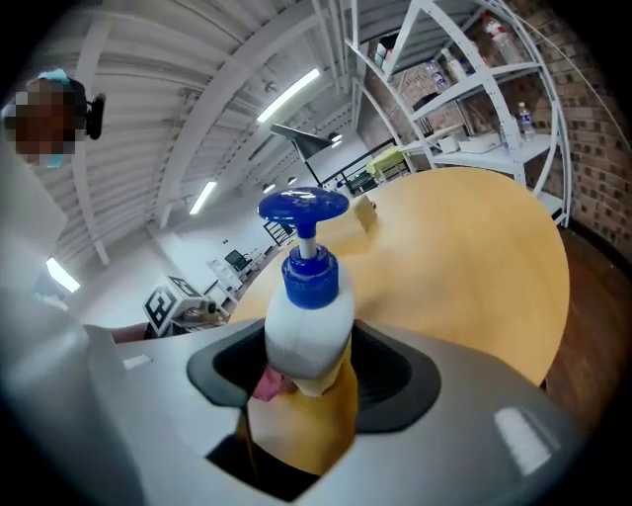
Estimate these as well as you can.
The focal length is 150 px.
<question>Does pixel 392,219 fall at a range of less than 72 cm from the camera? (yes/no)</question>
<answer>yes</answer>
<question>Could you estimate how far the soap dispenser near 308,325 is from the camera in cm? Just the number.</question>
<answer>8.7</answer>
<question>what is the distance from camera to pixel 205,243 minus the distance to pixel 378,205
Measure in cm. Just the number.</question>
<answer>311.2</answer>
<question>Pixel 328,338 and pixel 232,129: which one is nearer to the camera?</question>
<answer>pixel 328,338</answer>
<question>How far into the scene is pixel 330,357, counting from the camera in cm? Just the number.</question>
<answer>8.3</answer>
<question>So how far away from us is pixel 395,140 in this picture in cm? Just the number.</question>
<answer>247.4</answer>
